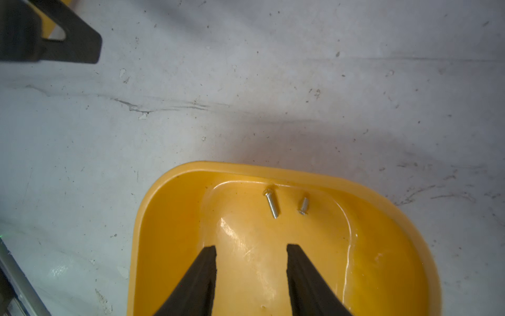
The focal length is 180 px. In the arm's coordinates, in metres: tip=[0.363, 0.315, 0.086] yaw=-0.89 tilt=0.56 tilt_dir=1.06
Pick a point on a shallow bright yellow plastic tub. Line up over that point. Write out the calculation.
Shallow bright yellow plastic tub: pixel (204, 205)
Where the gripper would land: (267, 220)
Offset right in the image ≈ -0.061 m
Offset up in the image ≈ 0.009 m
Image right, in the arm's axes = (cos(yaw), sin(yaw)) = (cos(-0.89), sin(-0.89)) = (0.629, -0.777)
Image up, in the arm's axes = (-sin(yaw), cos(yaw)) = (0.777, 0.629)
Move = offset right * image right + offset up * image up = -0.061 * (0.629, -0.777) + 0.009 * (0.777, 0.629) = (-0.031, 0.053) m
Goal = tip + move = (0.363, 0.315) + (-0.031, 0.053) = (0.332, 0.368) m
Distance to move = sqrt((-0.031)^2 + 0.053^2) = 0.061 m
Already lined up (within 0.02 m)? 0.061 >= 0.02, so no
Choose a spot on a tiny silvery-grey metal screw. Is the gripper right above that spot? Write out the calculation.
Tiny silvery-grey metal screw: pixel (269, 193)
Where the gripper would land: (267, 220)
Offset right in the image ≈ 0.002 m
Offset up in the image ≈ 0.023 m
Image right, in the arm's axes = (cos(yaw), sin(yaw)) = (cos(-0.89), sin(-0.89)) = (0.629, -0.777)
Image up, in the arm's axes = (-sin(yaw), cos(yaw)) = (0.777, 0.629)
Move = offset right * image right + offset up * image up = 0.002 * (0.629, -0.777) + 0.023 * (0.777, 0.629) = (0.019, 0.013) m
Goal = tip + move = (0.363, 0.315) + (0.019, 0.013) = (0.382, 0.328) m
Distance to move = sqrt(0.019^2 + 0.013^2) = 0.023 m
Lined up (within 0.02 m)? 0.023 >= 0.02, so no
